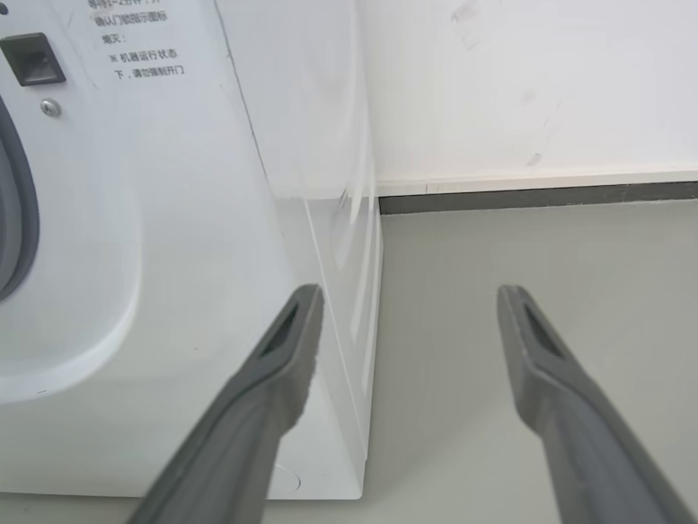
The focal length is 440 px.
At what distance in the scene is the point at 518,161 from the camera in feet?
2.70

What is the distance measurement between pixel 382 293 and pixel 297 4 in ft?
1.70

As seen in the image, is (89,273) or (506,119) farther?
(506,119)

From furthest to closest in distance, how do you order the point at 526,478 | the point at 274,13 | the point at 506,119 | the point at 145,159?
1. the point at 506,119
2. the point at 526,478
3. the point at 274,13
4. the point at 145,159

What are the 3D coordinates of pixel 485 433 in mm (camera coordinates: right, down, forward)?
(171, 216, 537)

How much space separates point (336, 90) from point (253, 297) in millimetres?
254

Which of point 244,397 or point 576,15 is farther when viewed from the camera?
point 576,15

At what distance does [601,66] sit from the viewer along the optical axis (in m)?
0.69

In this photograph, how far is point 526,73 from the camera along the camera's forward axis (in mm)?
720

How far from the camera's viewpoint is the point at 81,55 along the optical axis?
19.5 cm

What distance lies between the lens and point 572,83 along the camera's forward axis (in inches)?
28.21

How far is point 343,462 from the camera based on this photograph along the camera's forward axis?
16.55 inches

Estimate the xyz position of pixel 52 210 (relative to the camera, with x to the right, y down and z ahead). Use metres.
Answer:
(-0.173, -0.030, 0.278)

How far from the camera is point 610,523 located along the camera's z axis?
57 mm

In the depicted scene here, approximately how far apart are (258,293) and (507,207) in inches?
28.65

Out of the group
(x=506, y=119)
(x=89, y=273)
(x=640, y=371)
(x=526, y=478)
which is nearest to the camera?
(x=89, y=273)

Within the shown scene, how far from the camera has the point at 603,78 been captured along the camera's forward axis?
27.66 inches

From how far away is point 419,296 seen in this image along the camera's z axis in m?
0.74

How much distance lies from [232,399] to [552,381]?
58mm

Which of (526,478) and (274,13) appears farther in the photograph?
(526,478)

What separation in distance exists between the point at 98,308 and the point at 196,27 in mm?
224

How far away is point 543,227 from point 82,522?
833 mm

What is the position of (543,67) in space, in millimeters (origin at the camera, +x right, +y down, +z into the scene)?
(324, -325, 710)
